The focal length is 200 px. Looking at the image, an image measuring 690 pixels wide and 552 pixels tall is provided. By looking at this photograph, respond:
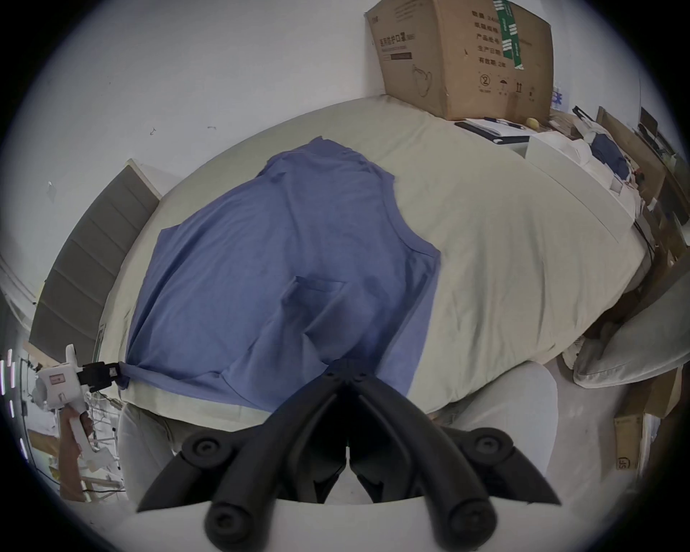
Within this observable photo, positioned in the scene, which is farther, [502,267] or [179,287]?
[179,287]

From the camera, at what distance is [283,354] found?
0.194 metres

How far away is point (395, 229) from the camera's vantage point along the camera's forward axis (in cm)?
24.9

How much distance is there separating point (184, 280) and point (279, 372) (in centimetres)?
26.8

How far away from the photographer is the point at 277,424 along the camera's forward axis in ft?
0.177

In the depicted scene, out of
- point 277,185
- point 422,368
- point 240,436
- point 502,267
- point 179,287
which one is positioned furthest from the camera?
point 277,185

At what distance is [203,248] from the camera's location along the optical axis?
331 mm

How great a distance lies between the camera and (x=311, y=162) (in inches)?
14.04

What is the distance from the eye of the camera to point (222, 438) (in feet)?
0.155

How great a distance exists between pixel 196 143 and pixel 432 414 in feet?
4.611

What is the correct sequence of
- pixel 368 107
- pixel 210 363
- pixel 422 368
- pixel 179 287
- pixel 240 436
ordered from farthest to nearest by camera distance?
pixel 368 107 → pixel 179 287 → pixel 210 363 → pixel 422 368 → pixel 240 436

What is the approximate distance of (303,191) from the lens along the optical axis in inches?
12.69

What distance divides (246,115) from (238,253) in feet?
3.183

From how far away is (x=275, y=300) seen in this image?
0.754 ft

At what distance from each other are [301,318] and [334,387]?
139 mm

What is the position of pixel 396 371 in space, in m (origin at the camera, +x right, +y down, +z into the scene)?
(0.045, 0.082, 0.163)

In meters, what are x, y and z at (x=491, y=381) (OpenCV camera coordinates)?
(0.140, 0.100, 0.145)

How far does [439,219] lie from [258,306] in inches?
10.03

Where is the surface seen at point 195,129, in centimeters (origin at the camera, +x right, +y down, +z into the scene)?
(-80.3, -78.9, 71.5)

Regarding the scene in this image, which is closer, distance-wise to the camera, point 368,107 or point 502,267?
point 502,267

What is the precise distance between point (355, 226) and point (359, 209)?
0.034m

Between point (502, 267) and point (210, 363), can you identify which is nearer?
point (502, 267)

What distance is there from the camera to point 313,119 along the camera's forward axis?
26.70 inches
